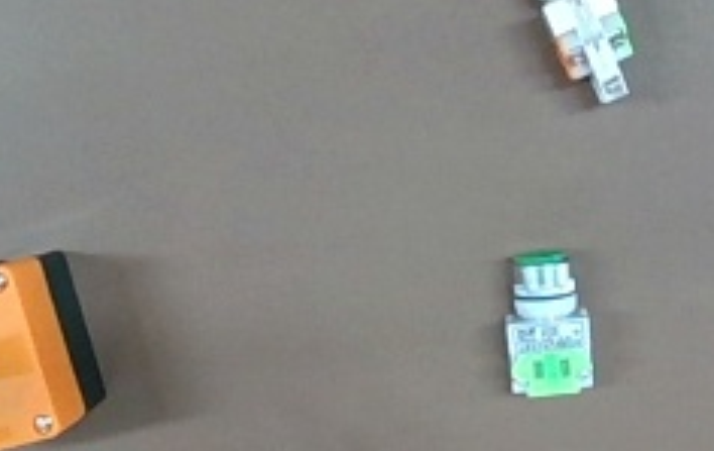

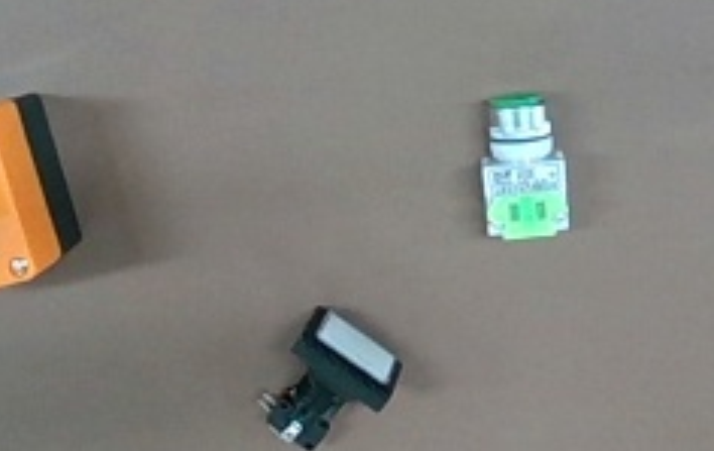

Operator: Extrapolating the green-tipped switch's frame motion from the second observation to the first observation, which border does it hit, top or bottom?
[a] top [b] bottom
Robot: [b]
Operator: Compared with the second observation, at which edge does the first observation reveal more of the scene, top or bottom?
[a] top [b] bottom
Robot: [a]
